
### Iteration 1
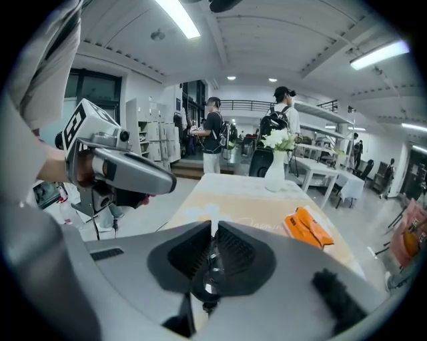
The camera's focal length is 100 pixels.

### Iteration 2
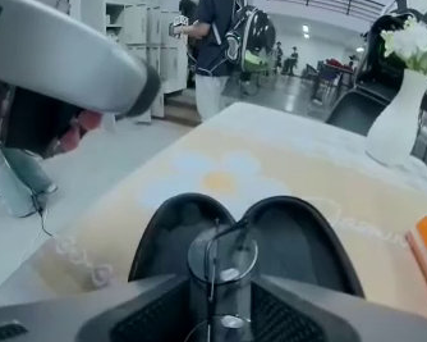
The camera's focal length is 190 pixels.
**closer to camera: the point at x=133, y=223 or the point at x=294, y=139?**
The point at x=133, y=223 is the nearer one.

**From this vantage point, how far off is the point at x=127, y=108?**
That's 0.072 metres.

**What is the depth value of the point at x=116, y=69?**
0.063 metres.

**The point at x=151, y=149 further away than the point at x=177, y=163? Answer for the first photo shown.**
no

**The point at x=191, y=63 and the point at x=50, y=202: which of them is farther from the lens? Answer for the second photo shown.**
The point at x=191, y=63 is the farther one.

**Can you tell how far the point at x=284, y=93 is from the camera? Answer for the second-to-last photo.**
Its depth is about 0.851 metres.

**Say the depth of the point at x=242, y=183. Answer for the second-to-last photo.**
Estimated at 0.558 metres.

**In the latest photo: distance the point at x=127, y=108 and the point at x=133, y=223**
It's about 0.144 metres.

